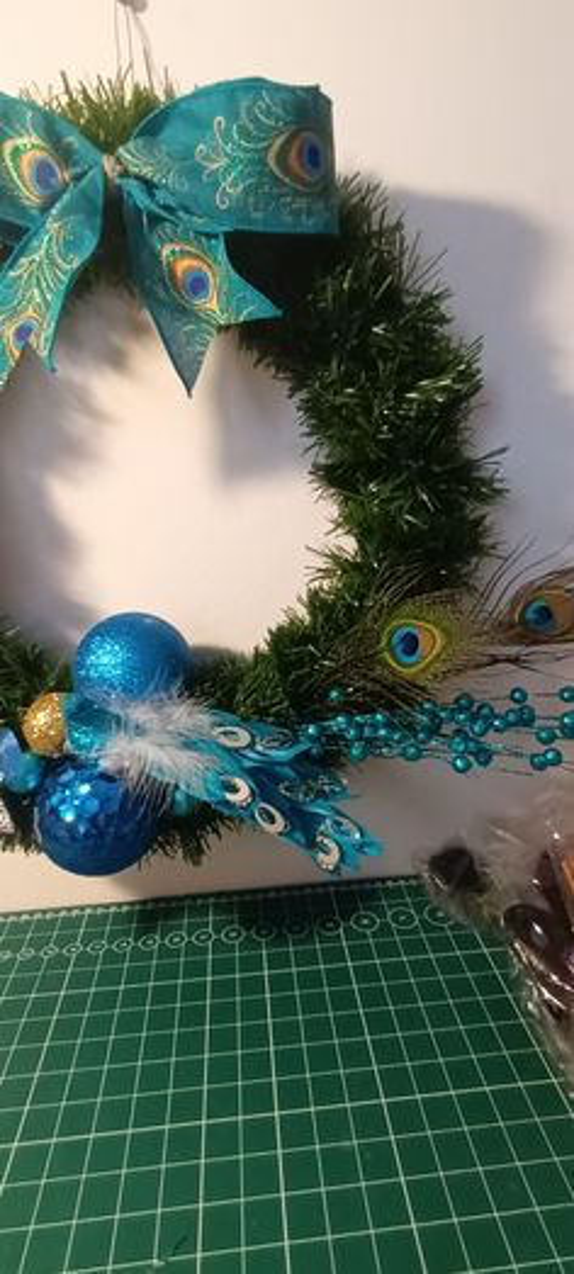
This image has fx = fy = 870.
Question: What depth would a depth sensor at the camera report for the white feather? (in cm)
Answer: Roughly 42 centimetres.

Question: Say the depth of the ribbon tail at <186, 283>. (in cm)
Answer: That's 39 centimetres.

Question: How far does the white feather at <161, 745> sit from the large blue ornament at <91, 820>? (in cm)
Answer: roughly 5 centimetres

Question: Find the depth of the large blue ornament at <91, 820>. (in cm)
Answer: 42 centimetres.

Question: Work out how far point <100, 122> is from the ribbon tail at <186, 283>. (in cm)
Answer: Looks like 8 centimetres.

